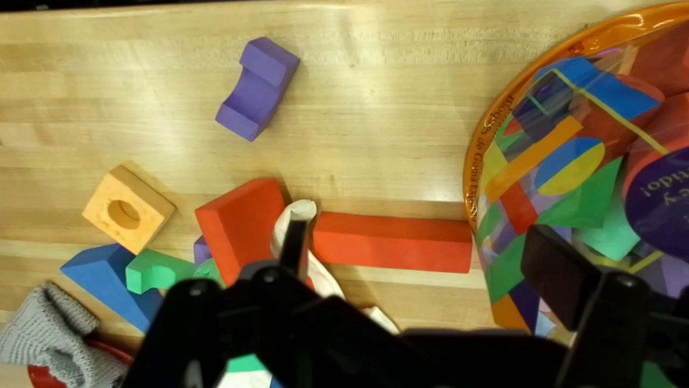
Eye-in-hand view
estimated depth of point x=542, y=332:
17.6 centimeters
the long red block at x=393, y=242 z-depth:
37.1 centimeters
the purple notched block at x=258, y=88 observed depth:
33.9 centimeters
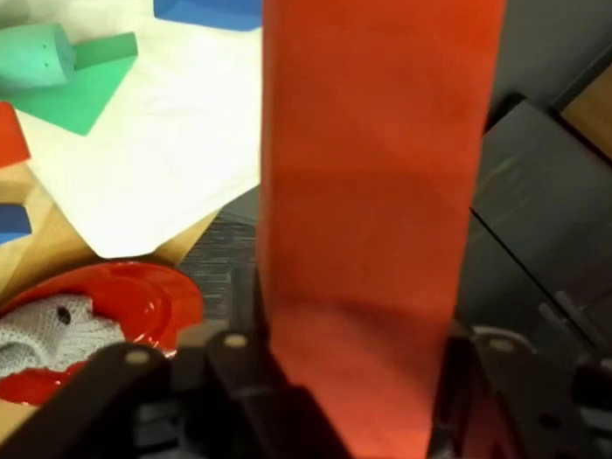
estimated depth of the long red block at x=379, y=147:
11.9 centimeters
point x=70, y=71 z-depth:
41.0 centimeters
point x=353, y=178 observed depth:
12.0 centimeters
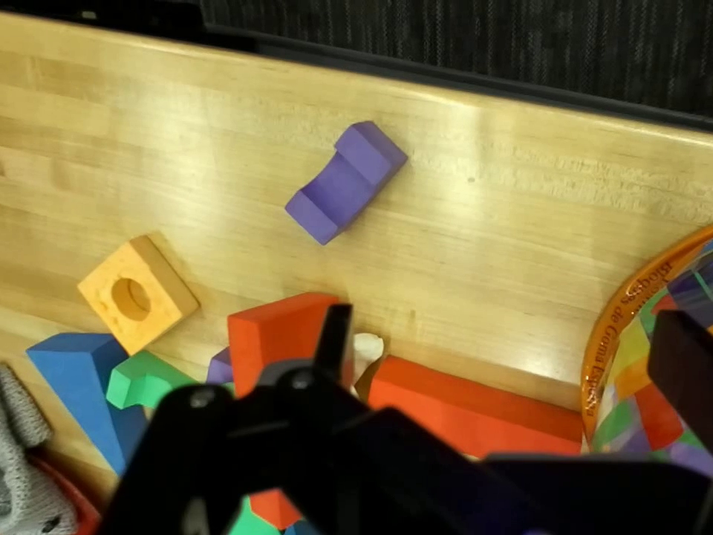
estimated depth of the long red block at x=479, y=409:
37.5 centimeters
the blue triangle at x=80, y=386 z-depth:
50.9 centimeters
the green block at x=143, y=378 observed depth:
49.5 centimeters
